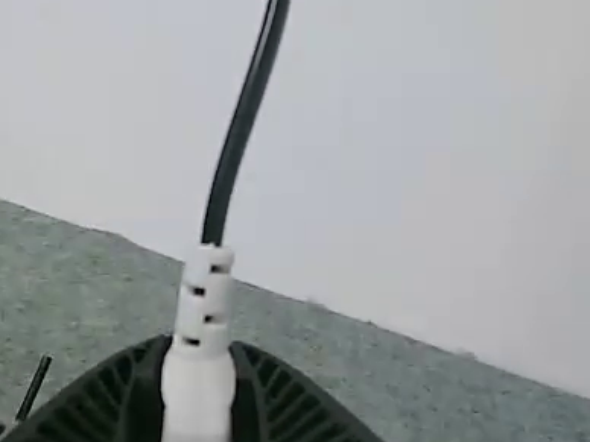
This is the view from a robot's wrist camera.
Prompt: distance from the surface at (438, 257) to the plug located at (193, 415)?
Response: 42.3 cm

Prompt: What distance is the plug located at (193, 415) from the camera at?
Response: 10.3 cm

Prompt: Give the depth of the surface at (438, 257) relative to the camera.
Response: 50.9 cm

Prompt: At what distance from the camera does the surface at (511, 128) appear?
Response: 46.1 cm

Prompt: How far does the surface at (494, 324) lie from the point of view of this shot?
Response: 51.2 cm

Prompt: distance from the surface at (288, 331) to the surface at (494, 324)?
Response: 15.1 cm

